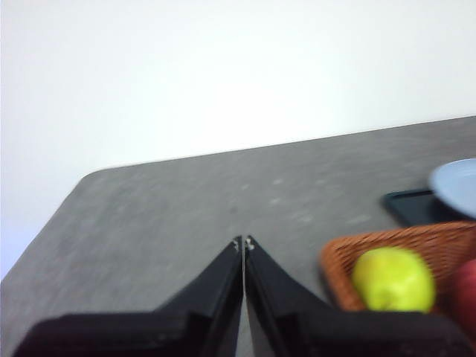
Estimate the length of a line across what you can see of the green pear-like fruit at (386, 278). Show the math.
Real span: about 7.4 cm
Opposite edges: (352, 278), (434, 280)
Apparent span = sqrt((434 - 352)^2 + (280 - 278)^2) = 82 px
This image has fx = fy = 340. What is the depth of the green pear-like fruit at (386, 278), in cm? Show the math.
Distance = focal length * real span / apparent span = 340 * 7.4 / 82 = 30.7 cm
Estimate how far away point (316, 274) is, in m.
0.42
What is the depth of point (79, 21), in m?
0.65
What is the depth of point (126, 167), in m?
0.81
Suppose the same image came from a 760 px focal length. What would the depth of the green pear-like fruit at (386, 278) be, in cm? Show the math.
Distance = focal length * real span / apparent span = 760 * 7.4 / 82 = 68.6 cm
